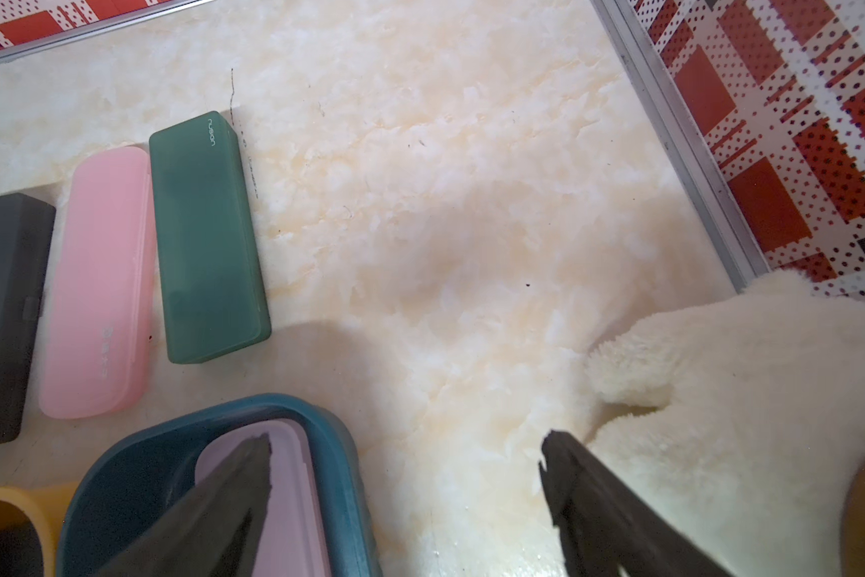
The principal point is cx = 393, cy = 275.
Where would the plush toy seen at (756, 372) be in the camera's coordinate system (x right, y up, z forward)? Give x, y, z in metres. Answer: [0.158, -0.042, 0.150]
